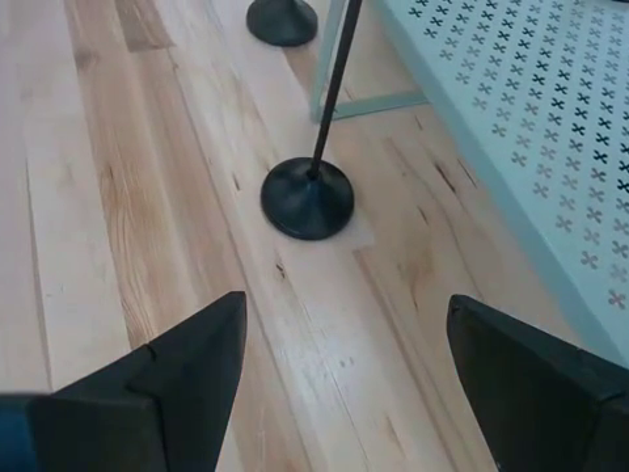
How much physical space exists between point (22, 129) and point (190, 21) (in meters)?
0.175

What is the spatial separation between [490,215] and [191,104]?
25.0 cm

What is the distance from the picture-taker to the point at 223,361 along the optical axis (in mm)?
86

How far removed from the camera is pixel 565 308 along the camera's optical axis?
15.4 cm

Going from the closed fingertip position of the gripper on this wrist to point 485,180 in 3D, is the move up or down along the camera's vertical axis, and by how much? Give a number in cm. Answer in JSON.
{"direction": "up", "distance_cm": 4.2}

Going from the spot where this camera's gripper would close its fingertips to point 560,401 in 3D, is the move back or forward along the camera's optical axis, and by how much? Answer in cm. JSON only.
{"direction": "back", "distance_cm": 4.2}

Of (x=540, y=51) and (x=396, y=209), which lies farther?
(x=396, y=209)

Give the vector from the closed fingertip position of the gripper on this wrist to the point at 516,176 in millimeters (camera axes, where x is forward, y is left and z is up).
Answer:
(62, -72, 43)

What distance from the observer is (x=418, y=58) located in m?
0.201

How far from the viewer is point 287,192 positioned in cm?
29.2

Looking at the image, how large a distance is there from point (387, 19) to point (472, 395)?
0.189 m

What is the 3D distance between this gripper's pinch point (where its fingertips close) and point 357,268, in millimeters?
181

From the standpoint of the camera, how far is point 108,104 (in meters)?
0.330

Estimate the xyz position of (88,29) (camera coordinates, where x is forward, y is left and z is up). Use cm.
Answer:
(36.7, 19.7, 18.0)

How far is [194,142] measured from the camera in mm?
324

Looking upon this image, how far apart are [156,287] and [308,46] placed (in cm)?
26.1

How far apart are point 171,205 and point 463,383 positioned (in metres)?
0.243

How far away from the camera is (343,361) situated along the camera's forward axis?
25.8cm

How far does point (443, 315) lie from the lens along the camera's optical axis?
11.07 inches

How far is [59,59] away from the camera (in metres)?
0.346

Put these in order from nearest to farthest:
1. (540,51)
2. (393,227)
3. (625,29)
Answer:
(540,51), (625,29), (393,227)

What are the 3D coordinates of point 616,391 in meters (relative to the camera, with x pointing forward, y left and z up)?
(0.061, -0.043, -0.022)

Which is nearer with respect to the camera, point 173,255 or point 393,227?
point 173,255

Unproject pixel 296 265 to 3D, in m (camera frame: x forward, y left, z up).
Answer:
(0.285, 0.012, -0.020)

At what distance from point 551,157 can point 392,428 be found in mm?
165

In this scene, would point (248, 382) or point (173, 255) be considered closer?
point (248, 382)

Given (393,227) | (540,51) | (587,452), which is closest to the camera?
(587,452)
